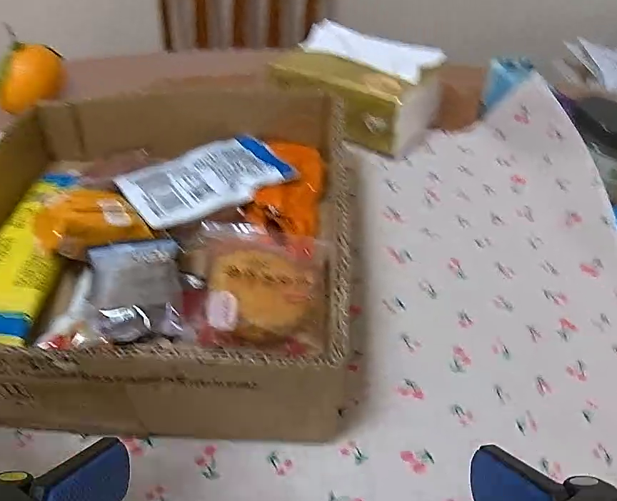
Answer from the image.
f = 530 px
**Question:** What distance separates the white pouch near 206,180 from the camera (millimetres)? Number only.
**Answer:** 360

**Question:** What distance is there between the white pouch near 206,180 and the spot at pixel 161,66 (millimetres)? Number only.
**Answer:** 313

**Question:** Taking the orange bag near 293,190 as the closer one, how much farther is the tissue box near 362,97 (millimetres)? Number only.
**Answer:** 64

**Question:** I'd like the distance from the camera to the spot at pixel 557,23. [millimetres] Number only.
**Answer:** 1152

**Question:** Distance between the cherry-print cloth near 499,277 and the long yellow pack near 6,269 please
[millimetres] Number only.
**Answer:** 332

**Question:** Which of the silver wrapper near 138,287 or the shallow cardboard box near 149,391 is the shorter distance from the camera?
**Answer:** shallow cardboard box

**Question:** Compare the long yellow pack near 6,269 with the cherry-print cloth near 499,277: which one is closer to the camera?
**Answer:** long yellow pack

